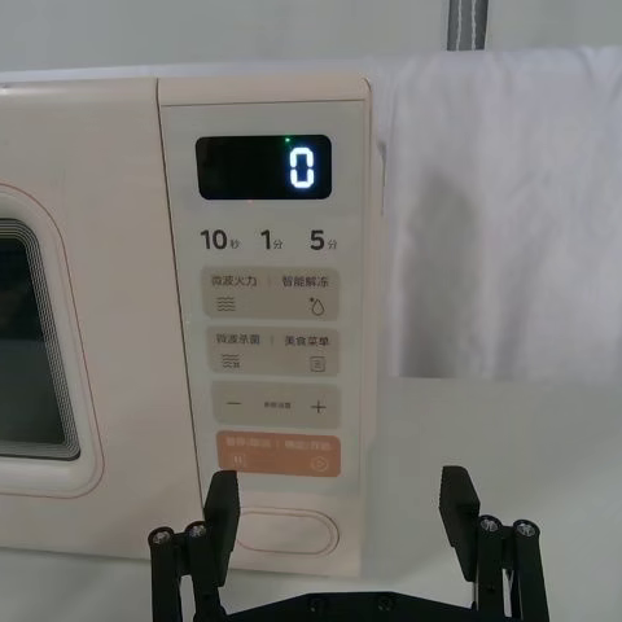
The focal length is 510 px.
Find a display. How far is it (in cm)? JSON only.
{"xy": [240, 167], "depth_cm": 19.8}
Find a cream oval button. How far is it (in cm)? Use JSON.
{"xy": [268, 530], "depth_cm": 25.8}
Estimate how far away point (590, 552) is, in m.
0.30
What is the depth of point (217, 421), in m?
0.24
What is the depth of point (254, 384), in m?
0.23
